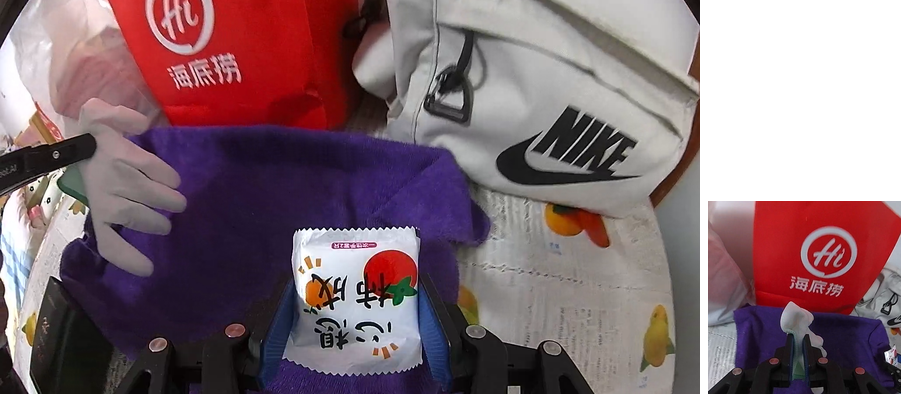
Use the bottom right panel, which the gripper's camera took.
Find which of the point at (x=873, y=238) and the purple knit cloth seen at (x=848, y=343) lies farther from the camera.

the purple knit cloth seen at (x=848, y=343)

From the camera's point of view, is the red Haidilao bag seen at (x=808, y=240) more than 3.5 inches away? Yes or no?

yes

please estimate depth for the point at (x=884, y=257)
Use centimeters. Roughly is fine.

17 centimeters

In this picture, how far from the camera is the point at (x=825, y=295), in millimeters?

227 millimeters

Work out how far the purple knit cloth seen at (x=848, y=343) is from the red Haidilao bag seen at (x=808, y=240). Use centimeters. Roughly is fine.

23 centimeters

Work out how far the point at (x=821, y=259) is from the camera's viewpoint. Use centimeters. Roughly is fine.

17 centimeters

